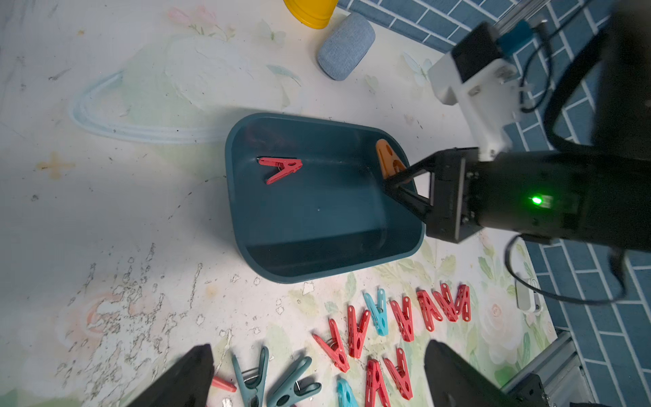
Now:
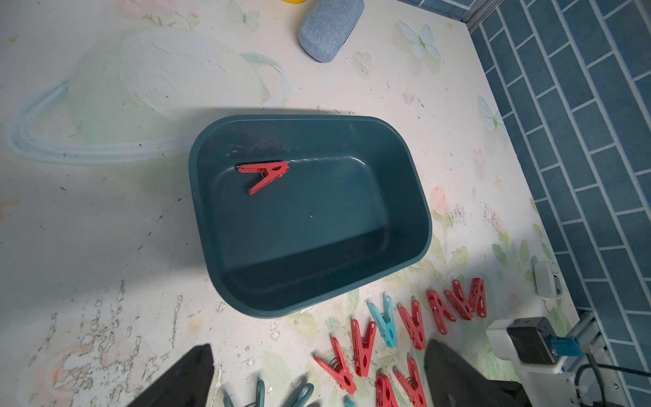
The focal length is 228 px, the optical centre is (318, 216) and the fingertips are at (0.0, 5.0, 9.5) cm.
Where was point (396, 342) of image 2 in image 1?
[387, 331]
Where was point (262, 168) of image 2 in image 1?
[280, 162]
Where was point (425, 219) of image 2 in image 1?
[418, 223]
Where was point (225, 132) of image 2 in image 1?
[253, 127]
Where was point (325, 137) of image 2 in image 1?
[336, 142]
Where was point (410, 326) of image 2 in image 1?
[400, 319]
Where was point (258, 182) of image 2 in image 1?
[275, 174]
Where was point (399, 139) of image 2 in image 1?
[400, 152]
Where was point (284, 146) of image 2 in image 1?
[300, 146]
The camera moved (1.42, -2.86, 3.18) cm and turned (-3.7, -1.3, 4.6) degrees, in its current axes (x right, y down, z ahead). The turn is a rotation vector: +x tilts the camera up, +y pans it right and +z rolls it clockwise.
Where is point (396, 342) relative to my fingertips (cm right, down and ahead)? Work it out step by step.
In image 1: (387, 331)
Lens distortion: small
Corrected for the turn = (387, 331) rotated by (3.7, 1.3, -4.6) degrees = (399, 308)
Shift in y = 308 - 342 = -34 px
Pixels from centre = 308 - 216 = 92 px
Depth = (focal length * move down - pixels from centre * move ahead) / shift = (228 * (-2.86) - 92 * 3.18) / (-34) = (-652.08 - 292.56) / (-34) = -944.64 / (-34) = 27.8 cm
Right of the camera ~ 9.5 cm
Down from the camera ~ 14.3 cm
From the fingertips = (right, down, depth) - fingertips = (9.5, 14.3, 27.8) - (0.0, 5.0, 9.5) = (9.5, 9.3, 18.3) cm
Between the fingers? no
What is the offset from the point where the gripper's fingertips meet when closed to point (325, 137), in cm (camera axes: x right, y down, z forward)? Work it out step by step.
In image 1: (336, 142)
Lens distortion: small
Corrected for the turn = (336, 142) rotated by (3.7, 1.3, -4.6) degrees = (335, 124)
Shift in y = 124 - 137 = -13 px
Pixels from centre = 124 - 216 = -92 px
Depth = (focal length * move down - pixels from centre * move ahead) / shift = (228 * (-2.86) - (-92) * 3.18) / (-13) = (-652.08 - (-292.56)) / (-13) = -359.52 / (-13) = 27.7 cm
Right of the camera ~ 0.8 cm
Down from the camera ~ -9.0 cm
From the fingertips = (right, down, depth) - fingertips = (0.8, -9.0, 27.7) - (0.0, 5.0, 9.5) = (0.8, -14.0, 18.2) cm
Between the fingers? no
